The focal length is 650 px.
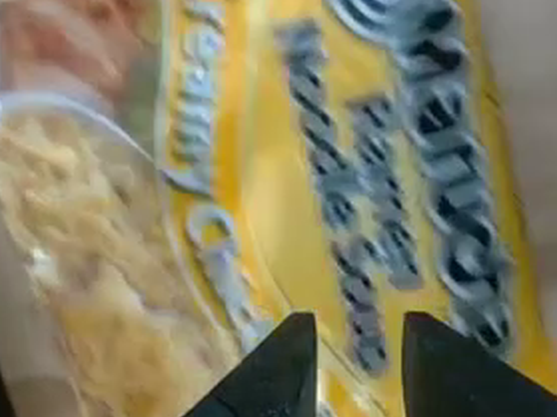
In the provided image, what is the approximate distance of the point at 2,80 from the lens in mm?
156

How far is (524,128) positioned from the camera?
0.15 metres

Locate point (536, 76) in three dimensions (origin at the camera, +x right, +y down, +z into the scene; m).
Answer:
(0.058, -0.030, 0.144)

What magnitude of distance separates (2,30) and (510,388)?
0.450ft

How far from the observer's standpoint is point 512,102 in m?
0.15

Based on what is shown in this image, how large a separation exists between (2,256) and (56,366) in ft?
0.11

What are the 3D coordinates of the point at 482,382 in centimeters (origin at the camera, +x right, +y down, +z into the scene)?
(2.5, 2.1, 7.7)

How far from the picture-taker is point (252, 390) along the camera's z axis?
0.07 m

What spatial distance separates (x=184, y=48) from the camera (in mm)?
142

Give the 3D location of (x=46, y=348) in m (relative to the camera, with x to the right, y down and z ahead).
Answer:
(-0.062, 0.038, 0.175)

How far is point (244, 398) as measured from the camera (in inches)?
2.90

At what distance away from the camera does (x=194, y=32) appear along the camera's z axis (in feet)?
0.46

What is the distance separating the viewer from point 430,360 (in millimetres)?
86

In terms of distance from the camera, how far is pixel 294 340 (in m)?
0.09
